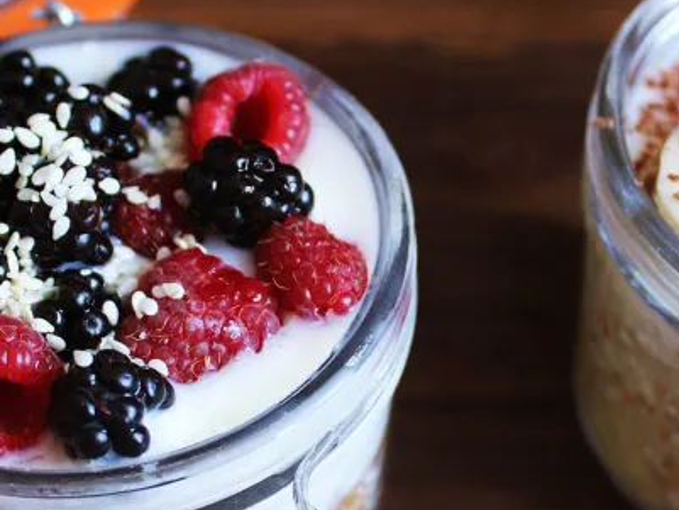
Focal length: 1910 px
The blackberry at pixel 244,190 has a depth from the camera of 12 in.
